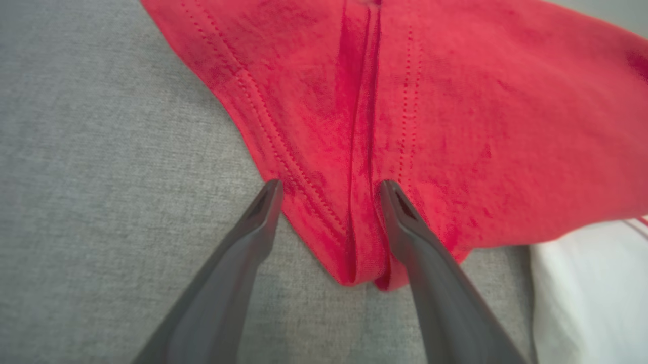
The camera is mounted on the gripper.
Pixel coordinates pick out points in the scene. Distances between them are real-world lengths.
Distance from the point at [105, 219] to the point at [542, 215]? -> Around 0.177 m, point to point.
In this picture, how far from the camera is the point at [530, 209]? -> Looks like 0.106 m.
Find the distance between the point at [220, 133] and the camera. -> Approximately 0.107 m.
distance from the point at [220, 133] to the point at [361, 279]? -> approx 0.084 m
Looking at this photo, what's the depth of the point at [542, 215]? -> Approximately 0.106 m.
